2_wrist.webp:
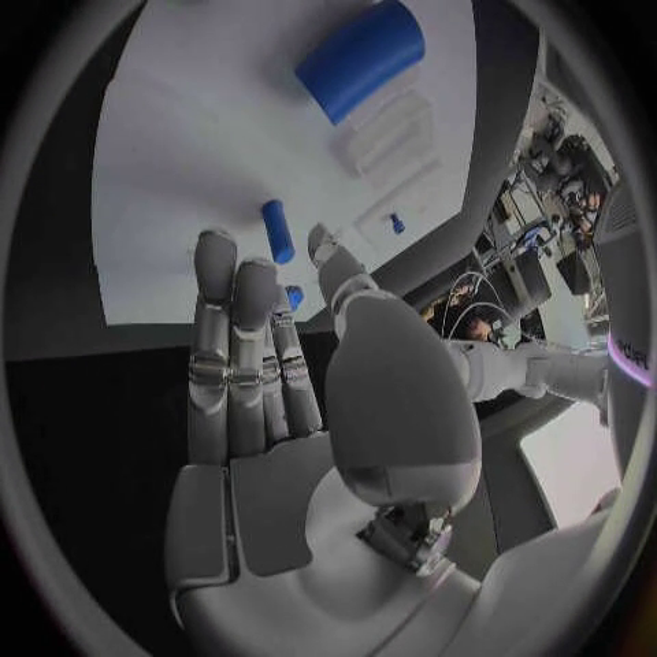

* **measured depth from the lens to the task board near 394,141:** 11.4 cm.
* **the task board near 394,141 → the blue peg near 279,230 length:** 11.3 cm.
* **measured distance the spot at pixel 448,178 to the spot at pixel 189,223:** 28.4 cm.
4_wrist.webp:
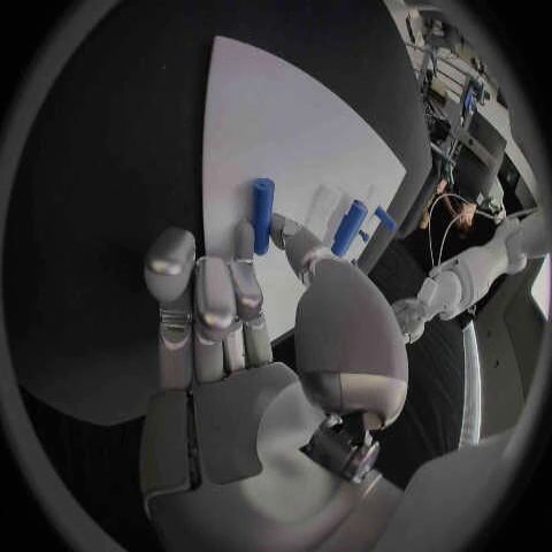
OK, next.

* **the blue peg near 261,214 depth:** 11.4 cm.
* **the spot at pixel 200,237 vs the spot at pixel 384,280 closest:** The spot at pixel 200,237.
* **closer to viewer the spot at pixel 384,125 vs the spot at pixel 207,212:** The spot at pixel 207,212.
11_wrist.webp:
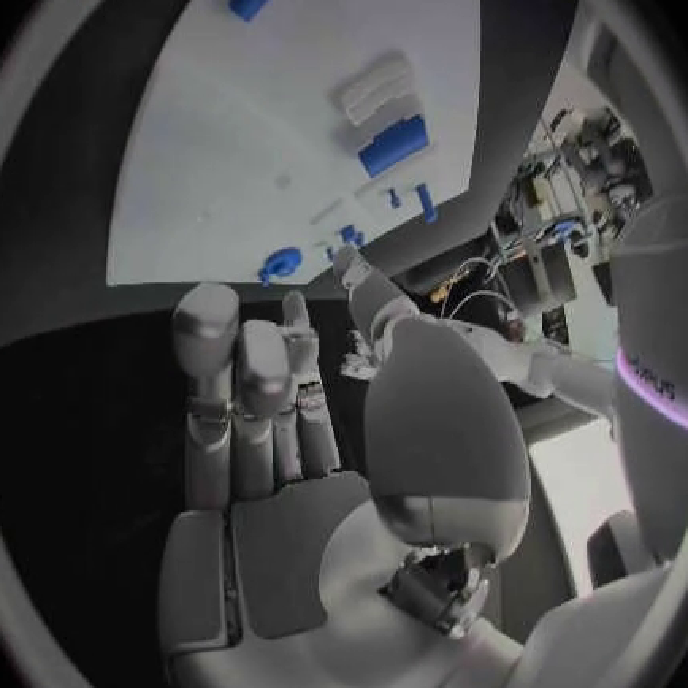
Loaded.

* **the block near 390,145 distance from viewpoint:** 14.9 cm.
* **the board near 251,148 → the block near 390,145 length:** 11.4 cm.
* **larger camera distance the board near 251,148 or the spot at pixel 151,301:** The spot at pixel 151,301.
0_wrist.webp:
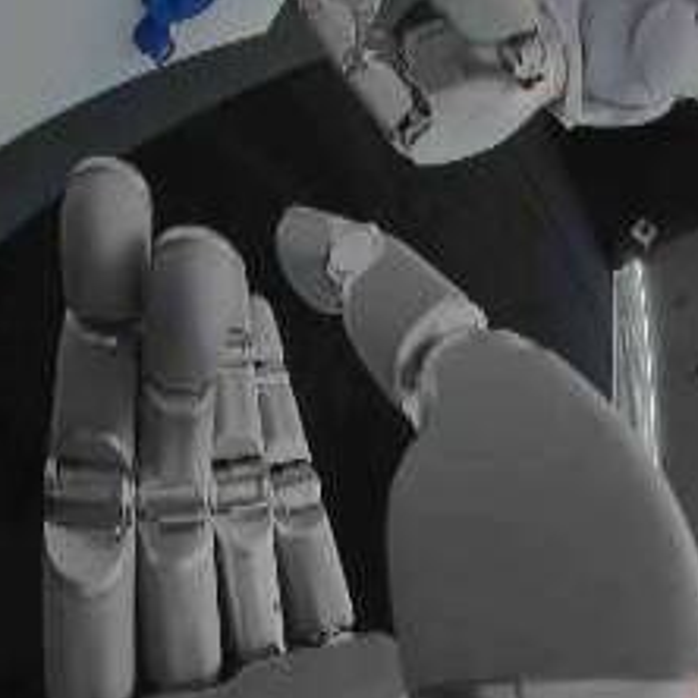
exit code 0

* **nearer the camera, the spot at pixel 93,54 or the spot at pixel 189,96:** The spot at pixel 93,54.
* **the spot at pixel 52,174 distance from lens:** 27.2 cm.
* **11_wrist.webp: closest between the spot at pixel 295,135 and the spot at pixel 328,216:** The spot at pixel 295,135.
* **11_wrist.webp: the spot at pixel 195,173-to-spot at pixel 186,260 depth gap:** 9.1 cm.
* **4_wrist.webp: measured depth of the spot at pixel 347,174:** 14.8 cm.
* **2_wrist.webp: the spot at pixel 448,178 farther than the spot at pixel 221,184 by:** 7.3 cm.
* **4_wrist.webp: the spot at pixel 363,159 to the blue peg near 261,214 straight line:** 14.4 cm.
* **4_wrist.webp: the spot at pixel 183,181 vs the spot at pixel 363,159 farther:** The spot at pixel 363,159.
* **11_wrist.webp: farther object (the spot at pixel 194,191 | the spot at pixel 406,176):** The spot at pixel 406,176.
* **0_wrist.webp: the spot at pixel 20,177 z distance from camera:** 24.2 cm.
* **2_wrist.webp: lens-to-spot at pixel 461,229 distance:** 32.9 cm.
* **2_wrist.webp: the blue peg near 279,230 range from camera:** 12.1 cm.
